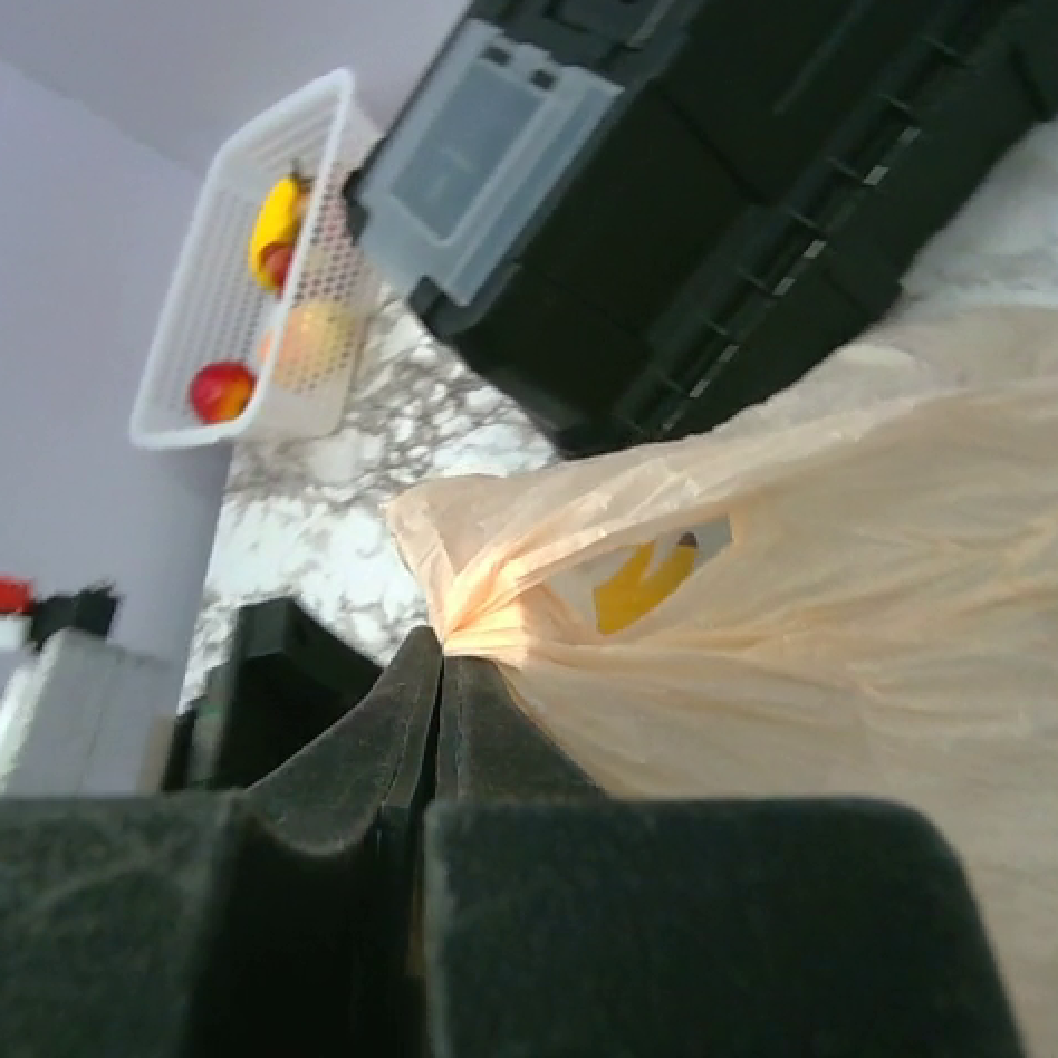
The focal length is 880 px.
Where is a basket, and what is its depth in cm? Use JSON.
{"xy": [297, 342], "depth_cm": 73.3}
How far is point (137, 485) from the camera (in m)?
0.925
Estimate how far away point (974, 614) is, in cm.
27.0
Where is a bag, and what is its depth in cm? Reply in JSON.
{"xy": [1012, 590], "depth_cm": 27.1}
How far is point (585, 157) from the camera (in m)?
0.333
